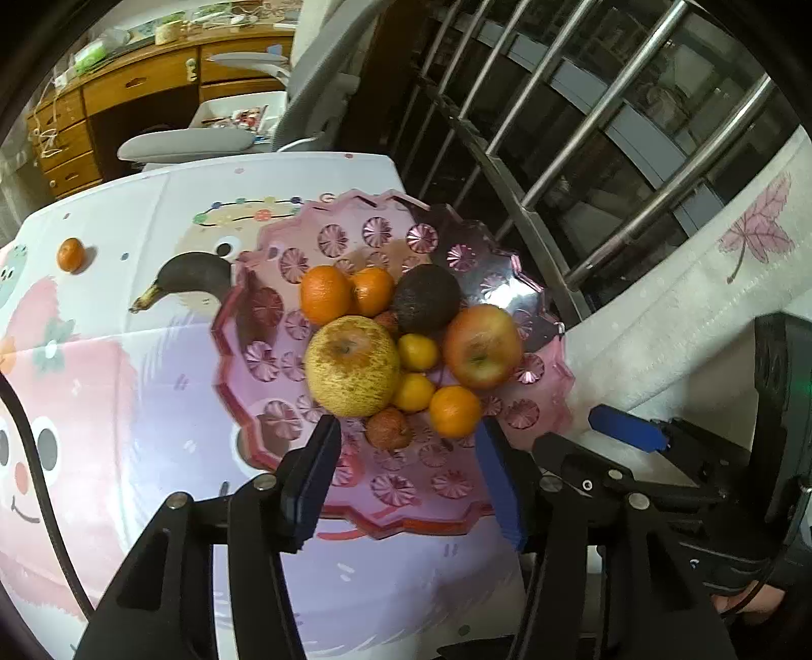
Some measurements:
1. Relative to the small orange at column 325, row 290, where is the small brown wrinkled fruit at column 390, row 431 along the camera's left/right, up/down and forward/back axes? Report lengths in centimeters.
right by 4.7; down by 9.8; back by 0.8
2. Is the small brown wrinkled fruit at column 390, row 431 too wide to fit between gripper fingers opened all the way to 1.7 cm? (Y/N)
Y
